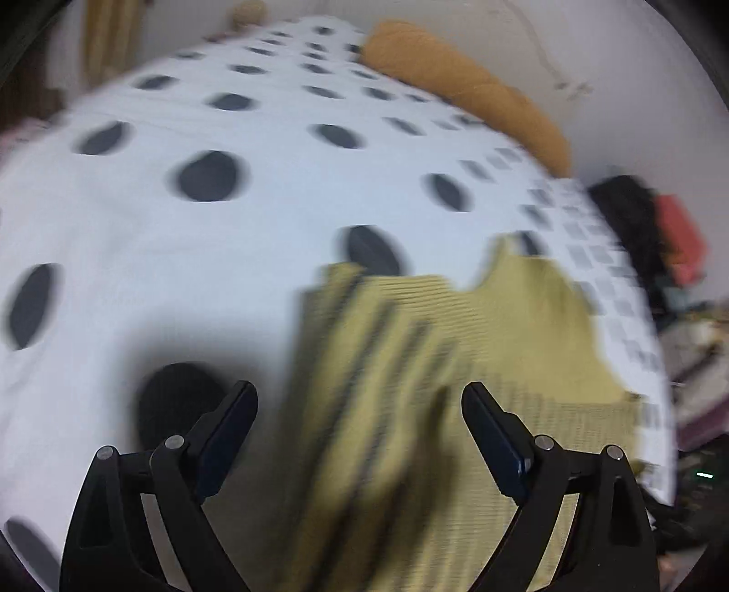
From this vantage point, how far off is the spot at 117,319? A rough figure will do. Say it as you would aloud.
One hundred five millimetres.
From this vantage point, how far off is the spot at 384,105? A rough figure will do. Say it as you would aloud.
Three hundred ninety-four millimetres.
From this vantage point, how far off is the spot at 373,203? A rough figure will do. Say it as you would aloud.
Two hundred twenty-eight millimetres.
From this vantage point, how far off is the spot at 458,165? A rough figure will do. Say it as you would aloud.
Three hundred sixty-three millimetres.
